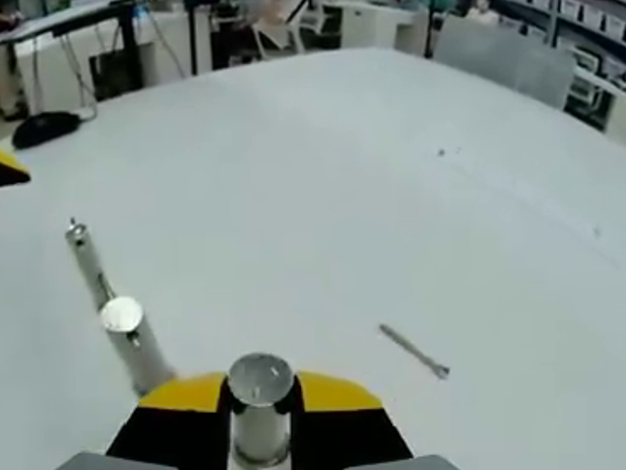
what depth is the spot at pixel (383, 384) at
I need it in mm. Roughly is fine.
185 millimeters.
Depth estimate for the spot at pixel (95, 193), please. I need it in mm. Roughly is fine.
300 millimeters.
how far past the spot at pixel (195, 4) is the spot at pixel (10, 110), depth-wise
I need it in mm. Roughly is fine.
839 millimeters.
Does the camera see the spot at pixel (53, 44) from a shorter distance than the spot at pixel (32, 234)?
No.
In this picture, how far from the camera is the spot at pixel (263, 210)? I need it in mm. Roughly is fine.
299 millimeters.
